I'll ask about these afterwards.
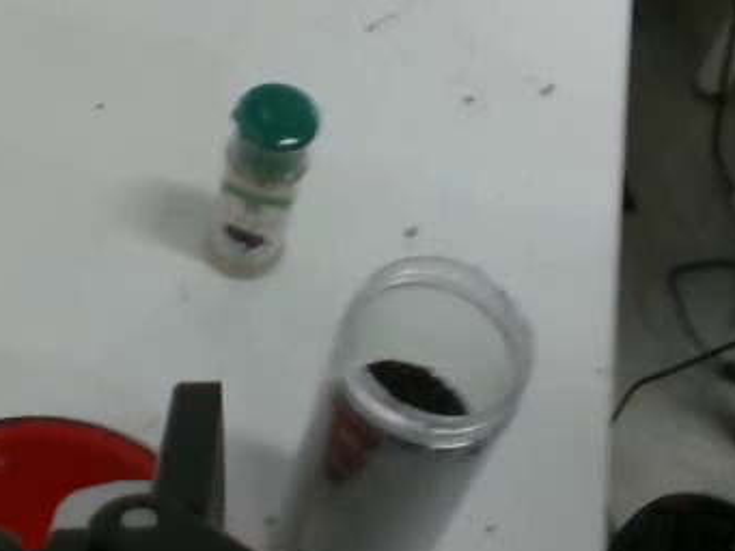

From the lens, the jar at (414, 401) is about 422 mm away.
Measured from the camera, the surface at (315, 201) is 659 mm away.
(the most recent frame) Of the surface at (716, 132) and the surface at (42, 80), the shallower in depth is the surface at (42, 80).
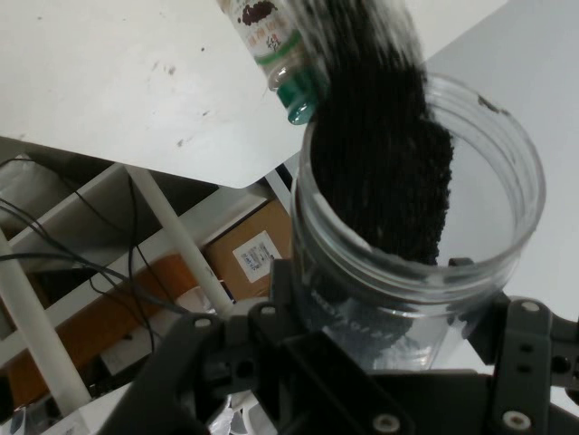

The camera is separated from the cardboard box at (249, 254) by 1364 mm.
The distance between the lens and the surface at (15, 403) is 1324 mm.
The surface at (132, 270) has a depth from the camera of 1223 mm.
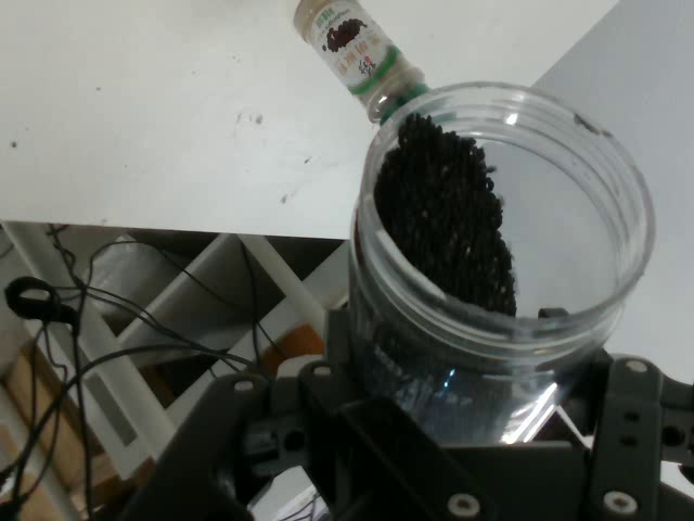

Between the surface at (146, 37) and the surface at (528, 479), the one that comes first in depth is the surface at (528, 479).
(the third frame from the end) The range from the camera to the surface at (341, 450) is 440 mm.
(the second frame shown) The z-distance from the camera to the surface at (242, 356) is 136 mm.
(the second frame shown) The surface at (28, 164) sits 1416 mm from the camera.
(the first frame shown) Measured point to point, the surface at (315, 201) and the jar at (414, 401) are 253 mm apart.
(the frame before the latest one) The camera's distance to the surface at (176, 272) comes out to 1226 mm.
